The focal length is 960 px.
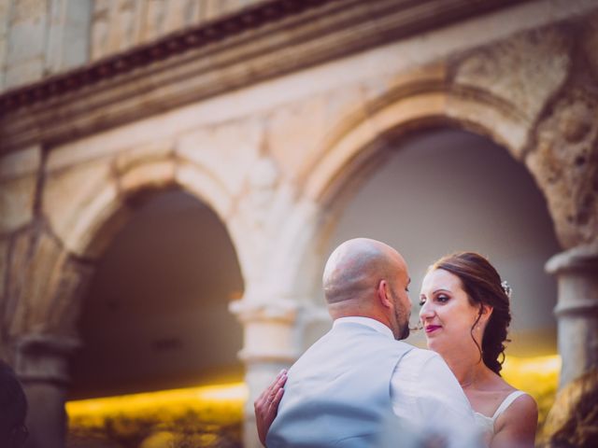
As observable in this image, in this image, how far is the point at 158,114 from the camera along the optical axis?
6.30 metres

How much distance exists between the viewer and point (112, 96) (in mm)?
6422

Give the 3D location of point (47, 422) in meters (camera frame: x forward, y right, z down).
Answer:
(6.24, -1.64, 1.29)

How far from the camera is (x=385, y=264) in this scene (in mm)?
1890

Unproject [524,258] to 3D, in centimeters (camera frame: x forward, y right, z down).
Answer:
(718, 169, 26)

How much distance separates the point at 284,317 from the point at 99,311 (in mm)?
4802

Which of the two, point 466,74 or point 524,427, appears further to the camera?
point 466,74

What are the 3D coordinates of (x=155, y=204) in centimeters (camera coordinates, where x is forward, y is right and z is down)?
(758, -114, -15)

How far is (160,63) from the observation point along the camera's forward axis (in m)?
6.09

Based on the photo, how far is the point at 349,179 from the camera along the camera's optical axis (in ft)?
17.7

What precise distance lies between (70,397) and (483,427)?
936 centimetres

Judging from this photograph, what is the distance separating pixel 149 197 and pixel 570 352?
3.19 m

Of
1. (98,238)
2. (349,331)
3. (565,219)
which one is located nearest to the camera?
(349,331)

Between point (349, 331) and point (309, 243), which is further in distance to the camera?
point (309, 243)

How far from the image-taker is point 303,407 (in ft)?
5.89

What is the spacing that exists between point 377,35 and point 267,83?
0.84 m

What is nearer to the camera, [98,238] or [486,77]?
[486,77]

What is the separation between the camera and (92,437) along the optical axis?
2.08m

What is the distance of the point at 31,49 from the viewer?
7.20 metres

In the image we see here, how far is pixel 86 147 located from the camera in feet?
21.8

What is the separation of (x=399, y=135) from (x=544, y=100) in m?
0.90

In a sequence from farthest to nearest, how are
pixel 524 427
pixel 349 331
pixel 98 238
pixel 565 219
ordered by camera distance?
1. pixel 98 238
2. pixel 565 219
3. pixel 524 427
4. pixel 349 331

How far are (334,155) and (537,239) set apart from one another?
7.68 ft
